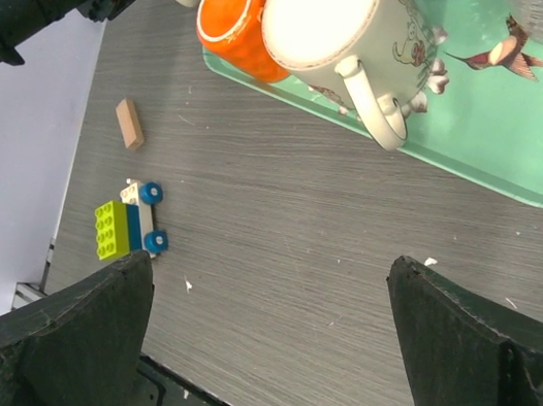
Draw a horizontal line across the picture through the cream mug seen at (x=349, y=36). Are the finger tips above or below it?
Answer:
below
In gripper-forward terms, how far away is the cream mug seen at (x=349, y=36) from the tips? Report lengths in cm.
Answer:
19.9 cm
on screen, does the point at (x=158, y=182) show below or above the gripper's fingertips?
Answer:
above
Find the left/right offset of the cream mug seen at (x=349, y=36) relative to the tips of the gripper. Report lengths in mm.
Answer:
right: 51 mm
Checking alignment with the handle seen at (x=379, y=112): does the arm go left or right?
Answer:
right
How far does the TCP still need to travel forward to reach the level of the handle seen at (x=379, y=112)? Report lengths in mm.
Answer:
168 mm
